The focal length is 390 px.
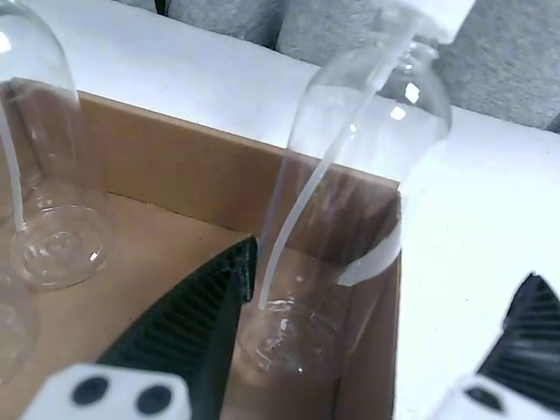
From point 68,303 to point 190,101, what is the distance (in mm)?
145

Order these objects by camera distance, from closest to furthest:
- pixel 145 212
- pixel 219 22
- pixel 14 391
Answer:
1. pixel 14 391
2. pixel 145 212
3. pixel 219 22

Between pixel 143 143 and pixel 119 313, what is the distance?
0.236ft

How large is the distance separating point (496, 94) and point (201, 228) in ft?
0.755

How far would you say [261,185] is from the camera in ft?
0.570

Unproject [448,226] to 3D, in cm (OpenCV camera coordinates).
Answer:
(8.6, 0.9, 21.3)

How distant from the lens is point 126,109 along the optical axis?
0.158 meters

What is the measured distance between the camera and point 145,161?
0.584 feet

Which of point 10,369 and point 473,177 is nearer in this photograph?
point 10,369

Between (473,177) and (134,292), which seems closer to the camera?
(134,292)

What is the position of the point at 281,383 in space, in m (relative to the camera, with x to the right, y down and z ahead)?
(-0.003, 0.068, 0.155)

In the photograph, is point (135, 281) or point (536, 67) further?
point (536, 67)

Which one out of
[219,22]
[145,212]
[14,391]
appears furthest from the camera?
[219,22]

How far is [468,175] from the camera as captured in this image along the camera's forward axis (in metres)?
0.246

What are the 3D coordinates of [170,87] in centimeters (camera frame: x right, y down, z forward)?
(-7.8, -8.2, 26.3)

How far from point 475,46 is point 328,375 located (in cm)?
22.9

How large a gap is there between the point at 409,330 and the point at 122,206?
148mm

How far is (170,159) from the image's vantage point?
6.83 inches

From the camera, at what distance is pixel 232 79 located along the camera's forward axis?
0.922 ft

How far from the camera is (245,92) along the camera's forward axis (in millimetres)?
273

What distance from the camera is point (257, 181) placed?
17.2 centimetres

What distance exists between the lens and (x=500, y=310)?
0.183 m

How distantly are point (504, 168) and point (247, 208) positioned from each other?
0.578 feet
